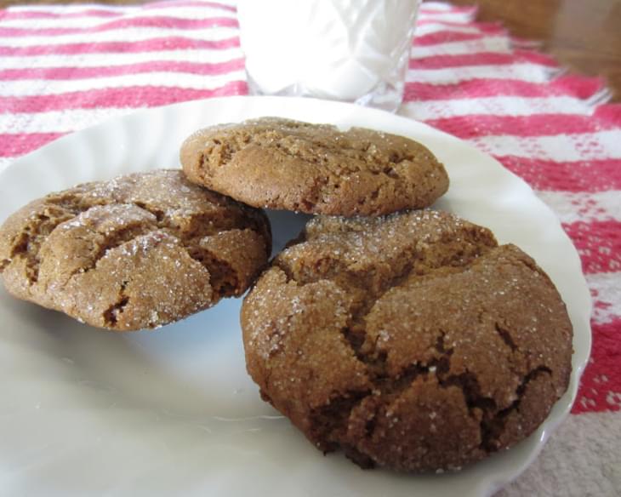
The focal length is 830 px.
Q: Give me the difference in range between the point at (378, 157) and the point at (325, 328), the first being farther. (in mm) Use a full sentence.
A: From the viewpoint, the point at (378, 157) is farther than the point at (325, 328) by approximately 36 mm.
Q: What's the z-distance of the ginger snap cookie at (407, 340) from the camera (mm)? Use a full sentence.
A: The camera sees the ginger snap cookie at (407, 340) at a depth of 181 mm.
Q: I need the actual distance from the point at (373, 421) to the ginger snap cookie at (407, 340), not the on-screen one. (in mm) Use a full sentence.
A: The estimated distance from the ginger snap cookie at (407, 340) to the point at (373, 421) is 19 mm.
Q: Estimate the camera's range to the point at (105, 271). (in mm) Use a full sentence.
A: The camera is separated from the point at (105, 271) by 199 mm.
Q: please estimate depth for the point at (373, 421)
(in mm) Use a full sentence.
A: In camera coordinates, the point at (373, 421) has a depth of 174 mm.
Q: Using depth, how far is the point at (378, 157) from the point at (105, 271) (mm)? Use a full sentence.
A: The segment joining the point at (378, 157) and the point at (105, 271) has a length of 78 mm.
